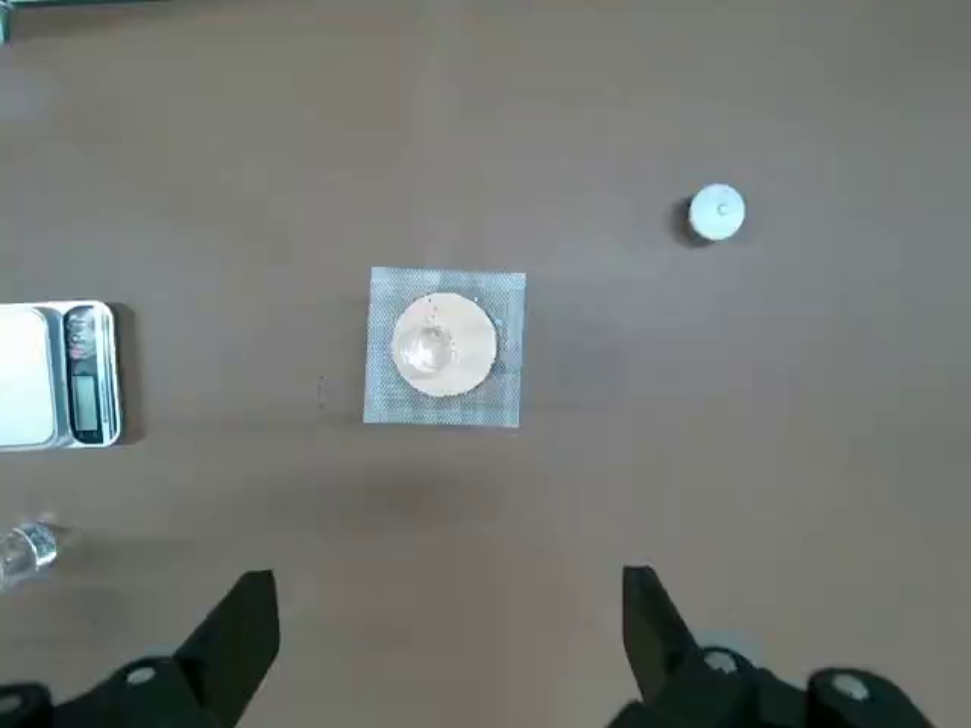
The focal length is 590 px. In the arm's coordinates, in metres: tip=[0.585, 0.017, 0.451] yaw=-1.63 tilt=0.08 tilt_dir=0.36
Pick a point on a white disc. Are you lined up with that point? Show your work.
White disc: pixel (442, 346)
Spot straight below the gripper: (492, 418)
Gap right in the image ≈ -0.040 m
Gap up in the image ≈ 0.059 m
Image right, in the arm's axes = (cos(yaw), sin(yaw)) = (cos(-1.63), sin(-1.63)) = (-0.059, -0.998)
Image up, in the arm's axes = (-sin(yaw), cos(yaw)) = (0.998, -0.059)
Move = gap right * image right + gap up * image up = -0.040 * (-0.059, -0.998) + 0.059 * (0.998, -0.059) = (0.061, 0.036) m
Goal = tip + move = (0.585, 0.017) + (0.061, 0.036) = (0.646, 0.053) m
Length of the move = sqrt(0.061^2 + 0.036^2) = 0.071 m
Lined up (within 0.02 m)? 0.071 >= 0.02, so no
